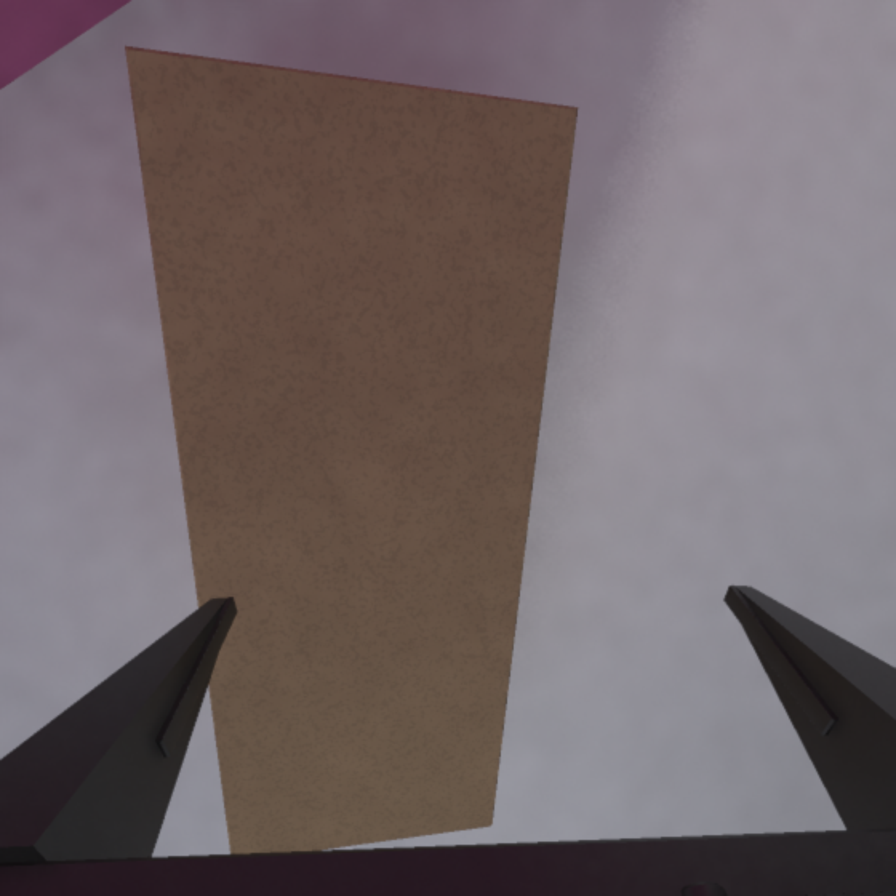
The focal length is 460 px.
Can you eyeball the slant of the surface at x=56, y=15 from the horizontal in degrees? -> 90
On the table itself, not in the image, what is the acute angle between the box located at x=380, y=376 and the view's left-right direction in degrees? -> 87
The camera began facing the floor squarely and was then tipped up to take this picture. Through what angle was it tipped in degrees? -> 20
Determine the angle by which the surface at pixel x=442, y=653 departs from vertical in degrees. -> 90
